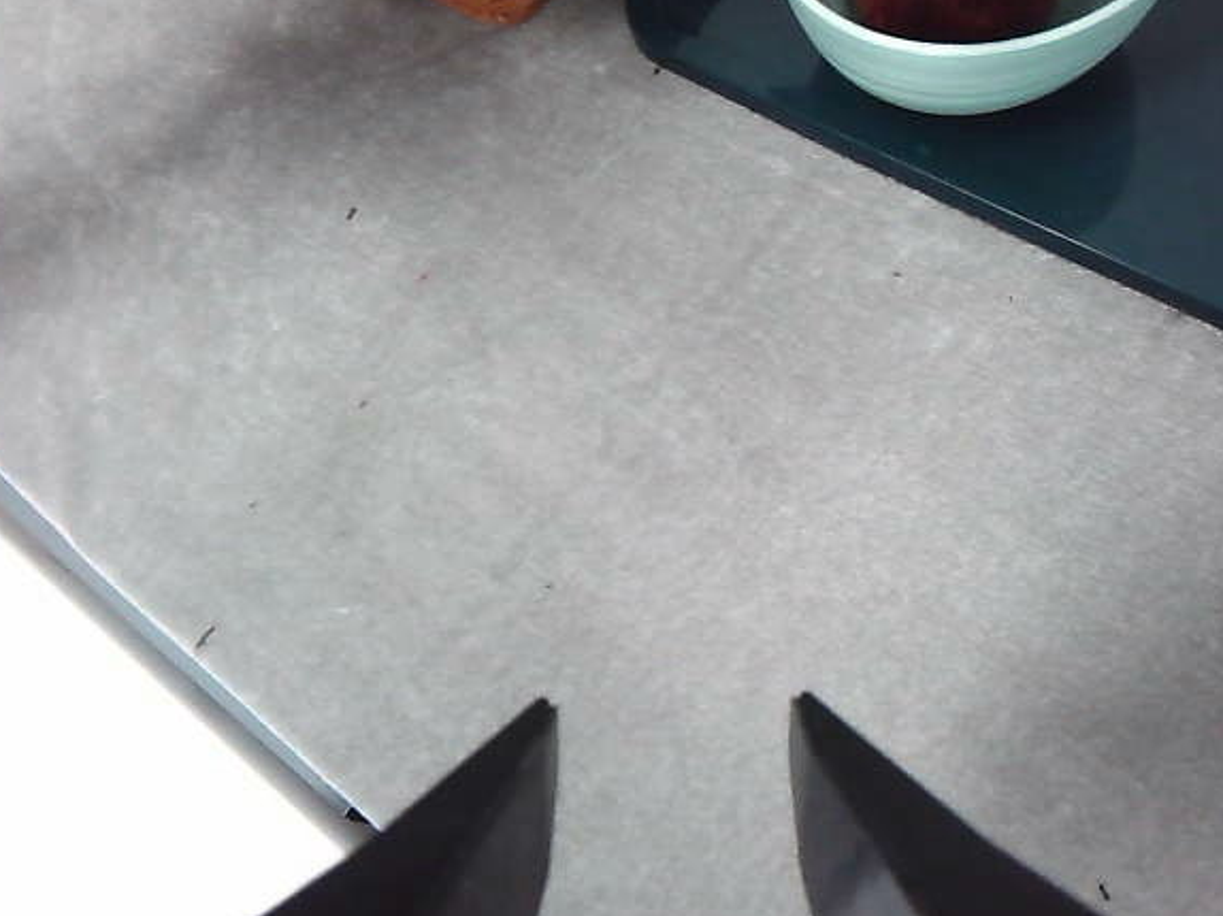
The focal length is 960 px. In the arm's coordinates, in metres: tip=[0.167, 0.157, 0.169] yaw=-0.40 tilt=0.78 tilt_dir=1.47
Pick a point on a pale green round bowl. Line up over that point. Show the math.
Pale green round bowl: pixel (1008, 73)
Spot straight below the gripper: (822, 802)
Error right in the image ~ 0.063 m
Error up in the image ~ 0.177 m
Image right, in the arm's axes = (cos(yaw), sin(yaw)) = (cos(-0.40), sin(-0.40)) = (0.921, -0.389)
Image up, in the arm's axes = (-sin(yaw), cos(yaw)) = (0.389, 0.921)
Move = error right * image right + error up * image up = 0.063 * (0.921, -0.389) + 0.177 * (0.389, 0.921) = (0.127, 0.139) m
Target = tip + move = (0.167, 0.157) + (0.127, 0.139) = (0.294, 0.296) m
Distance to move = sqrt(0.127**2 + 0.139**2) = 0.188 m
Already lined up (within 0.02 m)? 0.188 >= 0.02, so no
